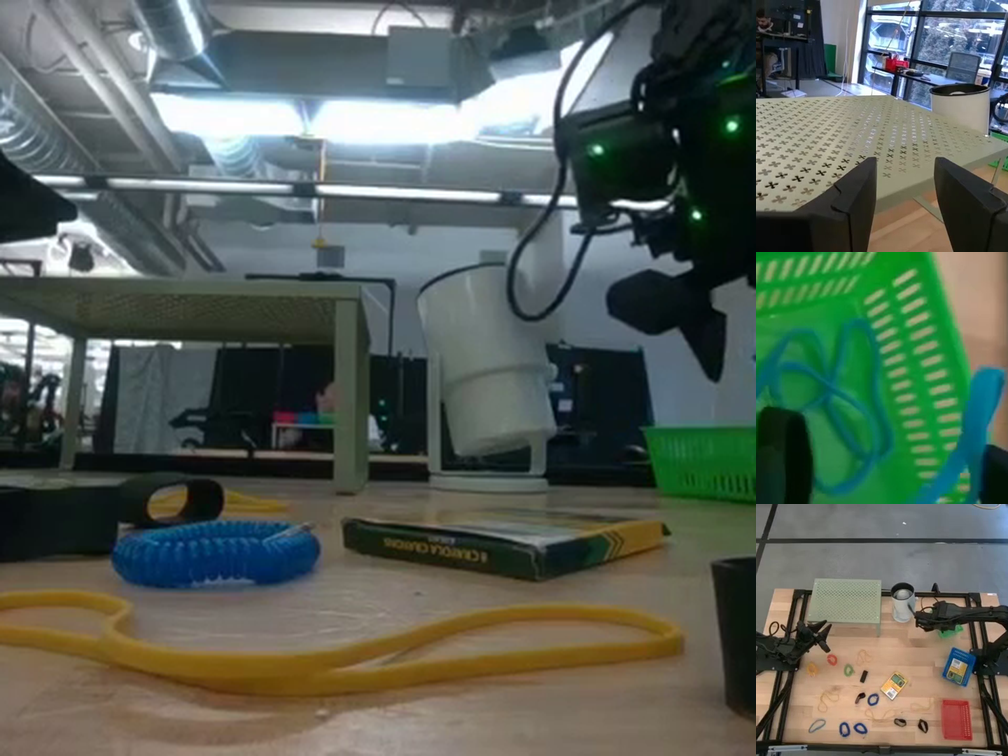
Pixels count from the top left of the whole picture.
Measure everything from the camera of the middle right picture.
From the lens, the green basket near (822, 368) is about 22 centimetres away.
From the lens, the spot at (902, 392) is about 22 centimetres away.
From the lens, the spot at (764, 481) is about 8 centimetres away.
From the lens, the spot at (961, 370) is about 19 centimetres away.
From the lens, the spot at (788, 445) is about 18 centimetres away.
From the lens, the spot at (856, 259) is about 19 centimetres away.
The spot at (961, 370) and the green basket near (822, 368) are 7 centimetres apart.
